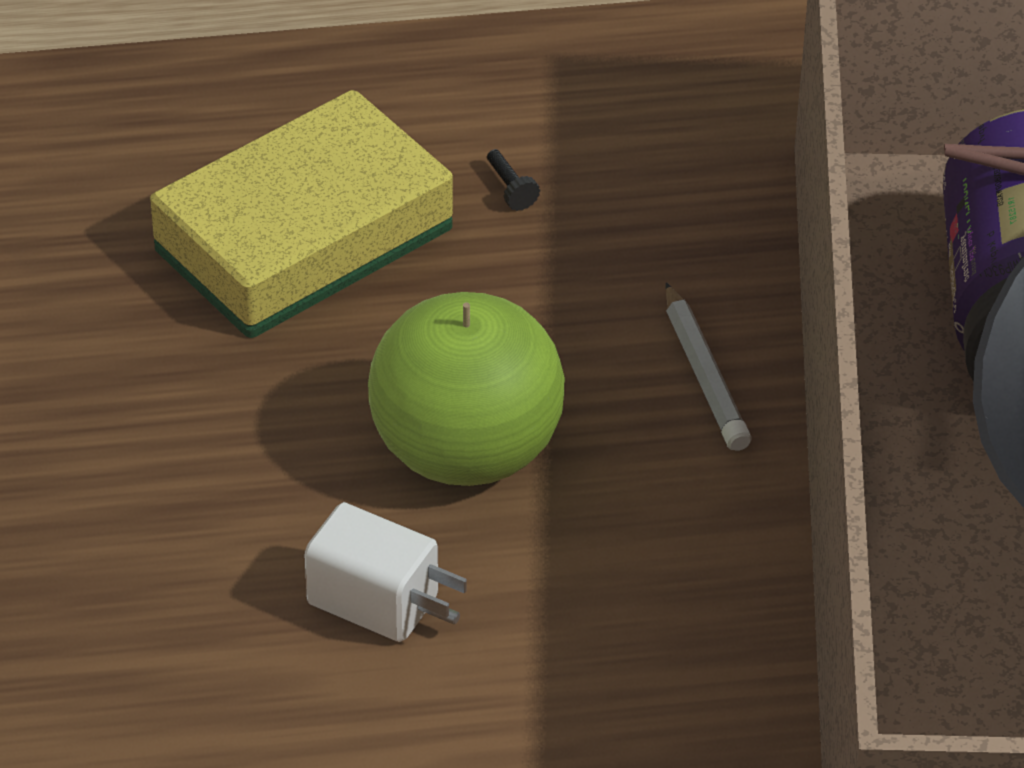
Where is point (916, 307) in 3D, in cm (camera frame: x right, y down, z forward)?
(15.6, -2.9, 141.8)

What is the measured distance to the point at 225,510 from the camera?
1.35m

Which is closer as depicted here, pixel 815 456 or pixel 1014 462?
pixel 1014 462

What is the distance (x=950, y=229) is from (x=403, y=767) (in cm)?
30.3

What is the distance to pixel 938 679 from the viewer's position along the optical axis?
1.29 m

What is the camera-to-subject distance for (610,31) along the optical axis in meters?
1.53

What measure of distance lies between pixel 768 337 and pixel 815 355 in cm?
7.0

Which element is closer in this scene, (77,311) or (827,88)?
(827,88)

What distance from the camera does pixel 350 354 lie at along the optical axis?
55.19 inches

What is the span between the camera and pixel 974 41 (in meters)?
1.43

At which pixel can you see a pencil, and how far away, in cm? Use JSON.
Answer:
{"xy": [707, 372], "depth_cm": 138.5}

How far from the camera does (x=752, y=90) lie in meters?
1.51

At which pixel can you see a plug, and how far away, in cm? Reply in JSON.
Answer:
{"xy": [376, 573], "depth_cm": 128.4}

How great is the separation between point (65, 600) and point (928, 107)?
40.0 cm

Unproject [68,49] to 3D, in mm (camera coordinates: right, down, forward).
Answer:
(-183, -138, 1521)

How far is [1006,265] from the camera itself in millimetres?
1342

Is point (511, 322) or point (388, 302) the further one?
point (388, 302)

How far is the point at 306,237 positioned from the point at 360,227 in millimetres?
22

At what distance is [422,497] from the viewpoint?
4.434 feet
